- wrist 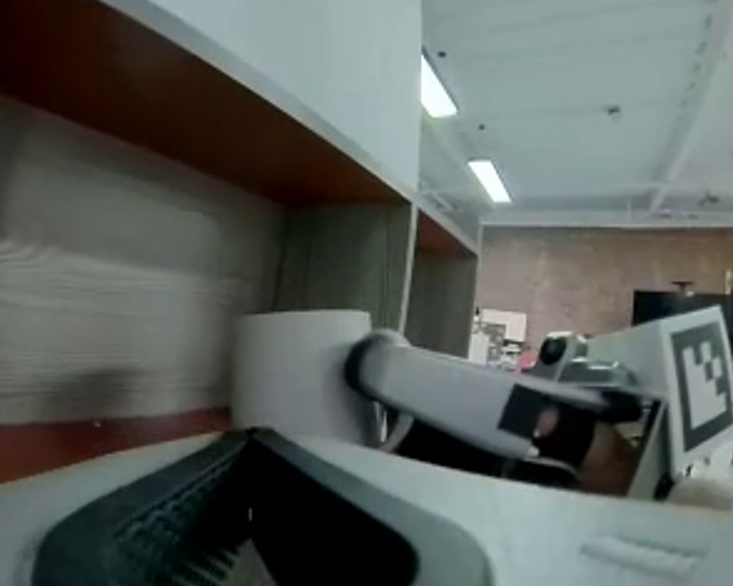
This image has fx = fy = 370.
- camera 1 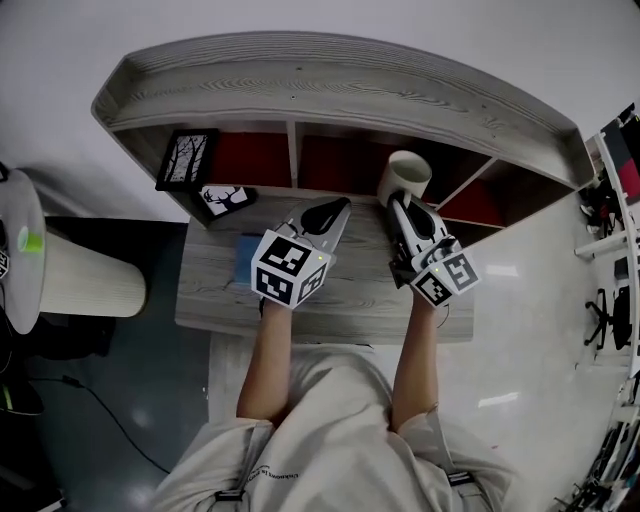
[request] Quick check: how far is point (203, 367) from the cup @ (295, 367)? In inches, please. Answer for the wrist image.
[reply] Around 6.6 inches
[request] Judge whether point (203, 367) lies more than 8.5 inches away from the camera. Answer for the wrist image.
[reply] Yep
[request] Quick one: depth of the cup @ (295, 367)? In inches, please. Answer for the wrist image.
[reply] Around 6.7 inches
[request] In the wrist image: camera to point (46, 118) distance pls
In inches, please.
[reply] Around 6.2 inches
